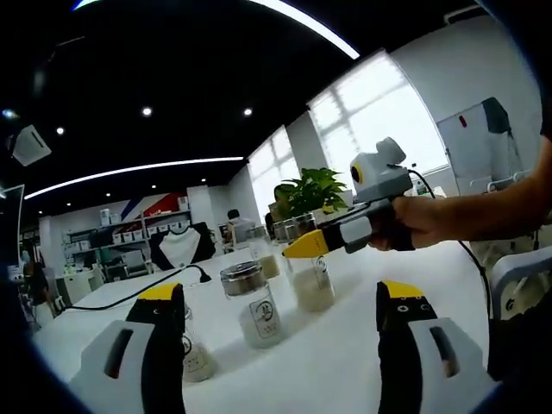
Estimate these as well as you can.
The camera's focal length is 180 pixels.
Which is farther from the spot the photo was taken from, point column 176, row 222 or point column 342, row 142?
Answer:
point column 176, row 222
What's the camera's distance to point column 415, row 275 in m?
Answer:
approximately 0.2 m
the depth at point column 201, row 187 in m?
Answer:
approximately 5.1 m
